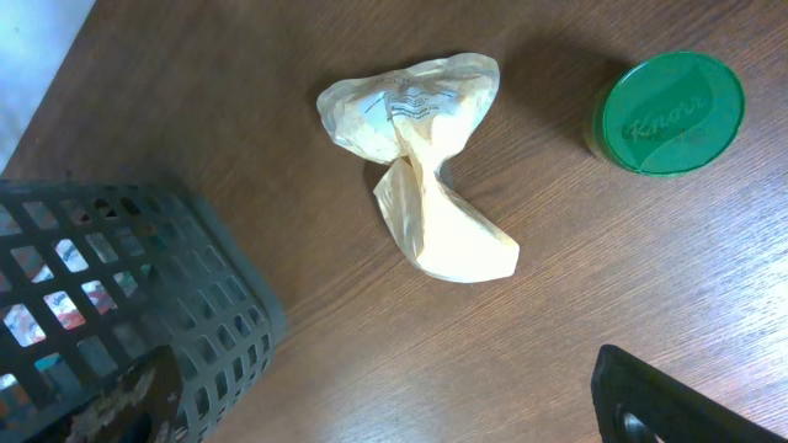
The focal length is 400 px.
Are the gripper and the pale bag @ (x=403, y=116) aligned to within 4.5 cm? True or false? true
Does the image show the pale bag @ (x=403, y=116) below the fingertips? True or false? false
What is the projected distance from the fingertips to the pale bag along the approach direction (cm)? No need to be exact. 20
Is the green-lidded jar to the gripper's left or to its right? right
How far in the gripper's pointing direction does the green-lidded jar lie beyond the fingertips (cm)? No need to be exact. 15
